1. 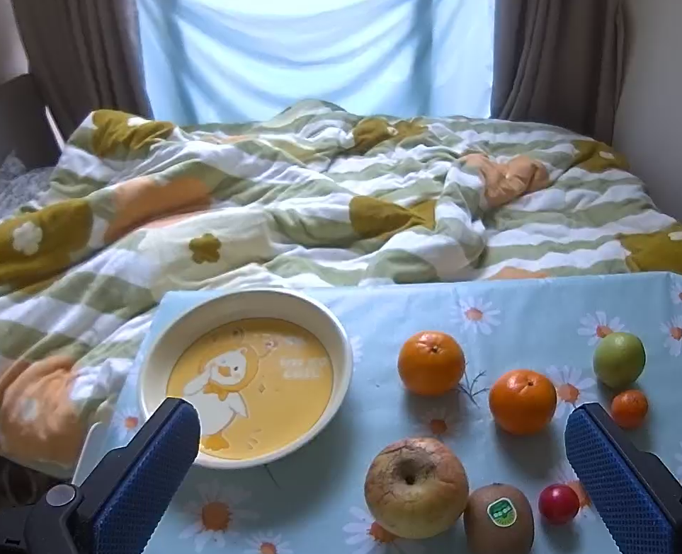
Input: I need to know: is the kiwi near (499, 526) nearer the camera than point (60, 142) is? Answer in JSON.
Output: {"answer": true}
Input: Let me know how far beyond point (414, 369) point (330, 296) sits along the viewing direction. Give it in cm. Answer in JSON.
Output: {"answer_cm": 13.0}
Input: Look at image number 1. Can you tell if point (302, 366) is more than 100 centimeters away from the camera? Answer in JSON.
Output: {"answer": false}
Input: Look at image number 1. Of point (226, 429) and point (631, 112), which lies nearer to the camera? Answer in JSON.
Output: {"answer": "point (226, 429)"}
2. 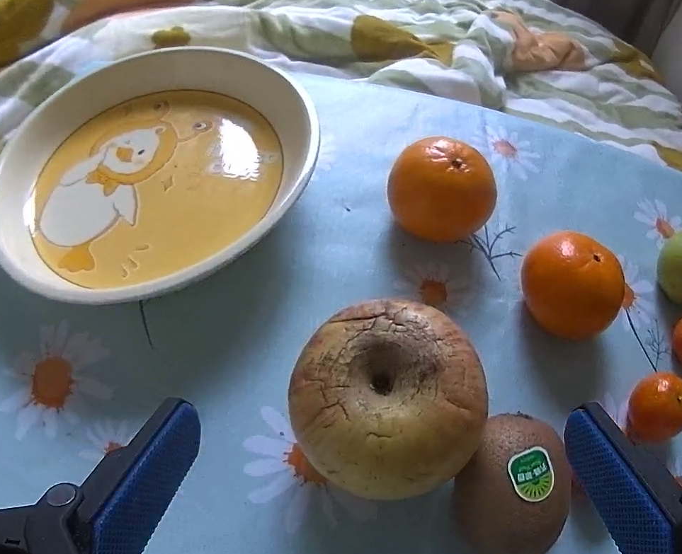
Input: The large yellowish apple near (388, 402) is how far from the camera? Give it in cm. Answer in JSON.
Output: {"answer_cm": 13.3}
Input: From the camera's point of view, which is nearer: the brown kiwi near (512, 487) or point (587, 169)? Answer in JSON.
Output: {"answer": "brown kiwi near (512, 487)"}
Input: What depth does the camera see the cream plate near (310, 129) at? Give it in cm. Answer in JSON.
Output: {"answer_cm": 22.5}
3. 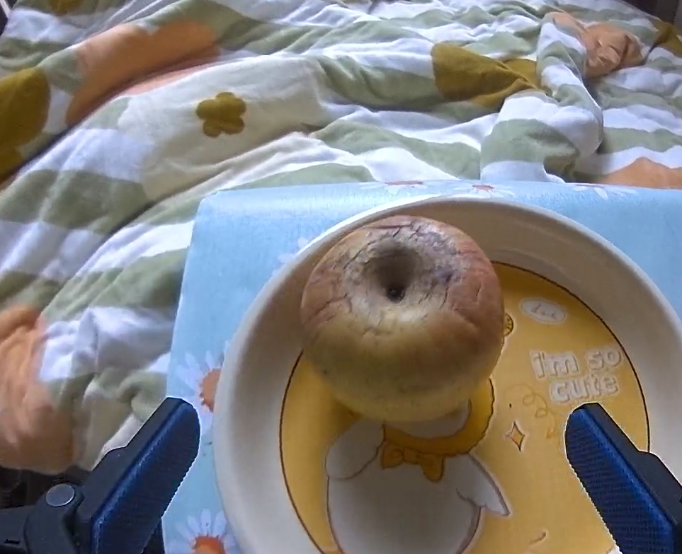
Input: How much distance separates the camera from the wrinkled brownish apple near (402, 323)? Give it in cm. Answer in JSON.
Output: {"answer_cm": 12.5}
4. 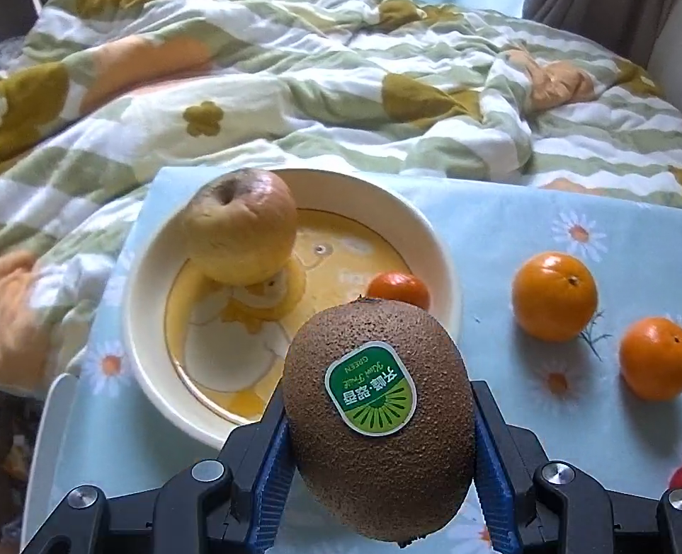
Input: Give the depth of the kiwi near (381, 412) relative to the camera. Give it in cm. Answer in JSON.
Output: {"answer_cm": 9.1}
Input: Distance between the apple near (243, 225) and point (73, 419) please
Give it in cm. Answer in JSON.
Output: {"answer_cm": 15.5}
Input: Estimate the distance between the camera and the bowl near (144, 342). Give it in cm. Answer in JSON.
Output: {"answer_cm": 23.1}
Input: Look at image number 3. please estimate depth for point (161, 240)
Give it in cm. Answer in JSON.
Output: {"answer_cm": 44.8}
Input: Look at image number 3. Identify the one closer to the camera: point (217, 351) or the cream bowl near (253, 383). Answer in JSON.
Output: {"answer": "cream bowl near (253, 383)"}
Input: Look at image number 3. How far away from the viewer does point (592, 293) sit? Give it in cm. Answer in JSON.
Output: {"answer_cm": 18.4}
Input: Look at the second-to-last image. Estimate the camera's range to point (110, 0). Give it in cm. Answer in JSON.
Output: {"answer_cm": 59.3}
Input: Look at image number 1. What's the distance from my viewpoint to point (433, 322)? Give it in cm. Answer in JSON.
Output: {"answer_cm": 44.2}
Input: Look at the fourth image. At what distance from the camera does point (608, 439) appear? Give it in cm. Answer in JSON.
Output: {"answer_cm": 22.4}
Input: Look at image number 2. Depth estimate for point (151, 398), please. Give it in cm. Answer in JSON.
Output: {"answer_cm": 17.9}
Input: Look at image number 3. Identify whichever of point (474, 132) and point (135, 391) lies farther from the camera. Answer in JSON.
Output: {"answer": "point (474, 132)"}
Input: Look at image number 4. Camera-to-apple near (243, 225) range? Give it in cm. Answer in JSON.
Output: {"answer_cm": 23.1}
